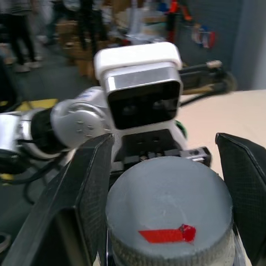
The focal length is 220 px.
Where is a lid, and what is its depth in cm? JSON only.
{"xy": [170, 213], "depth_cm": 7.7}
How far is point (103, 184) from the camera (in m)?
0.08
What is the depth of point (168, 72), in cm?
11.7
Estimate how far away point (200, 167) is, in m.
0.09
